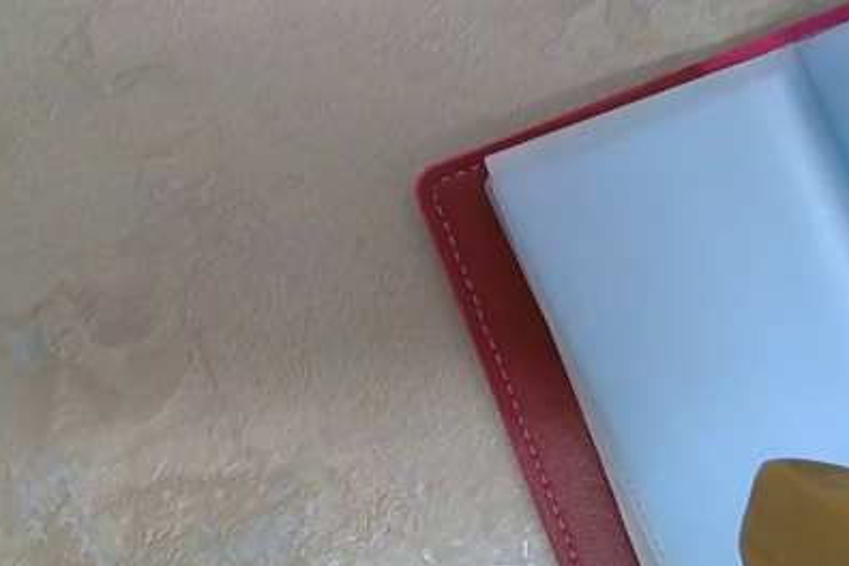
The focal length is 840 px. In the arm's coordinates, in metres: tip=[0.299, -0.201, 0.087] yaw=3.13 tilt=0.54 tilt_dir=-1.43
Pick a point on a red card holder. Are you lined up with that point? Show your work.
Red card holder: at (543, 419)
Where the gripper would land: (351, 403)
Offset right in the image ≈ 0.036 m
Offset up in the image ≈ -0.003 m
Image right, in the arm's axes = (cos(yaw), sin(yaw)) = (cos(3.13), sin(3.13)) = (-1.000, 0.012)
Image up, in the arm's axes = (-sin(yaw), cos(yaw)) = (-0.012, -1.000)
Move = offset right × image right + offset up × image up = 0.036 × (-1.000, 0.012) + (-0.003) × (-0.012, -1.000) = (-0.036, 0.003) m
Goal = tip + move = (0.299, -0.201) + (-0.036, 0.003) = (0.263, -0.198) m
Length of the move = √((-0.036)² + 0.003²) = 0.036 m
Lined up (within 0.02 m)? 0.036 ≥ 0.02, so no
